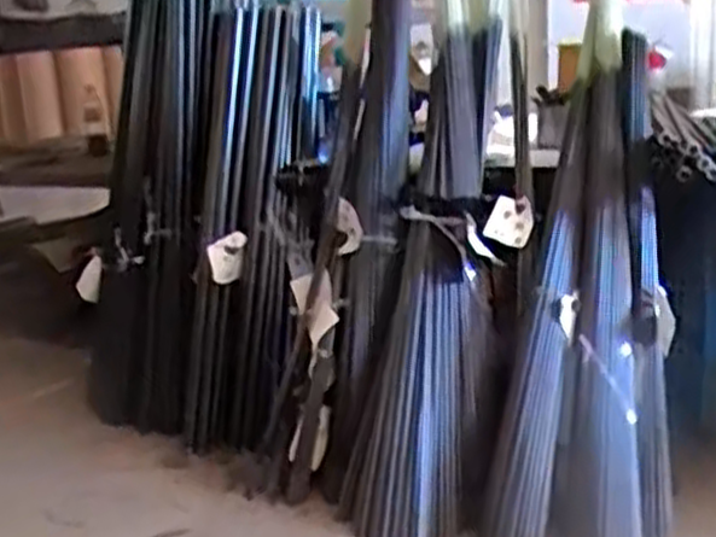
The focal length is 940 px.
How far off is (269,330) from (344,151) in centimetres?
37.0

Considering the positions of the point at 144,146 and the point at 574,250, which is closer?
the point at 574,250

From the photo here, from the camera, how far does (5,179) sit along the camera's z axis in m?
2.726

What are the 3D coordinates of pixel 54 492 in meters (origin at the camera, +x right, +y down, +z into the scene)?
(-0.538, 0.399, 1.672)

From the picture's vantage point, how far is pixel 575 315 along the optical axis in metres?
1.487

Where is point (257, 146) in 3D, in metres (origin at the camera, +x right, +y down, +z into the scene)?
(-0.204, -0.248, 1.920)

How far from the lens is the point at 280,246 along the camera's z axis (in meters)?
1.857

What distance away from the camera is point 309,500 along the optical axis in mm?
1629

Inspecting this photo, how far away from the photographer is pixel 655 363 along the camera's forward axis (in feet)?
4.811

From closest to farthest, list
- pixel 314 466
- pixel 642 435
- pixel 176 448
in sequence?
pixel 642 435 < pixel 314 466 < pixel 176 448

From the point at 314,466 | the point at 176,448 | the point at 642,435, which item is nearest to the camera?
the point at 642,435

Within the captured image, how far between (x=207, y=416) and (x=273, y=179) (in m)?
0.515

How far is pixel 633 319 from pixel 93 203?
1859 millimetres

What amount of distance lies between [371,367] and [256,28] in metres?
0.746

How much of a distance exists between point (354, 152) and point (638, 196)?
541mm

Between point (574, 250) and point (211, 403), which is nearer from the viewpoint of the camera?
point (574, 250)

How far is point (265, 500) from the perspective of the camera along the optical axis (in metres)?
1.632

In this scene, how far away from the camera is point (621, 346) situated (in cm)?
141.8

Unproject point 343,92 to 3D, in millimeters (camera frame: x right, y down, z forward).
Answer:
(-28, -335, 1794)

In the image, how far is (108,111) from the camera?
8.814 ft

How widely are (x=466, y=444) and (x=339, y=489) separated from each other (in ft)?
0.799

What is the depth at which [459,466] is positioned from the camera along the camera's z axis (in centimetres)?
153.0
